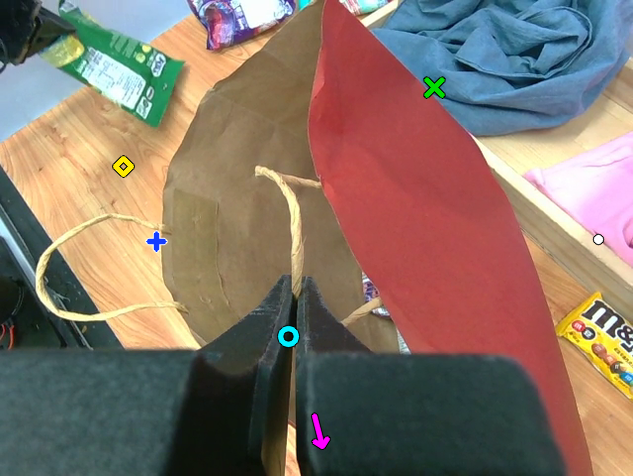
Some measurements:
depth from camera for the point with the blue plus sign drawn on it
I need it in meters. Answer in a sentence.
The range from the camera to the point with the blue plus sign drawn on it is 0.473 m.
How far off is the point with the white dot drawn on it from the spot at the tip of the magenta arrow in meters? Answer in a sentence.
The spot at the tip of the magenta arrow and the point with the white dot drawn on it are 0.439 m apart.
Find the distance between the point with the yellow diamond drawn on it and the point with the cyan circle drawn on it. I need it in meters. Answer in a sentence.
The estimated distance from the point with the cyan circle drawn on it to the point with the yellow diamond drawn on it is 0.514 m.
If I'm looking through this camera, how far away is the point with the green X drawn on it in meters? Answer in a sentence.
Looking through the camera, the point with the green X drawn on it is about 0.470 m away.
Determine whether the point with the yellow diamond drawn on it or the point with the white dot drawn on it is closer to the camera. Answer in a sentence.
Of the two, the point with the yellow diamond drawn on it and the point with the white dot drawn on it, the one nearest the camera is the point with the white dot drawn on it.
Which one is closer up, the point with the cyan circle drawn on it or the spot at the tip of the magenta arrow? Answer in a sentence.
Depth-wise, of the point with the cyan circle drawn on it and the spot at the tip of the magenta arrow, the nearer is the spot at the tip of the magenta arrow.
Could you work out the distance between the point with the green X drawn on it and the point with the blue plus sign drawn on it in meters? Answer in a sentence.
The distance separating the point with the green X drawn on it and the point with the blue plus sign drawn on it is roughly 0.391 m.
